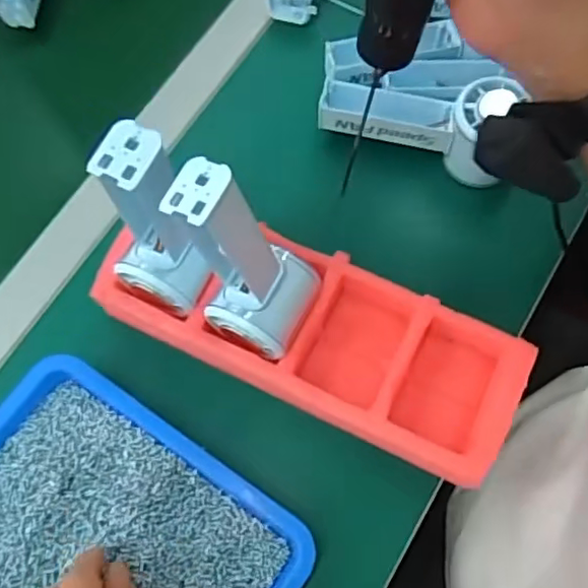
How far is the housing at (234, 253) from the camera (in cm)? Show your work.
Edge pixels: (170, 187), (294, 337)
True size ≈ 10.8 cm
Size in pixels = √((294 - 170)² + (337 - 187)²) = 195 px
Focal length ≈ 610 px
Depth = focal length · true size / size in pixels = 610 · 10.8 / 195 = 33.8 cm
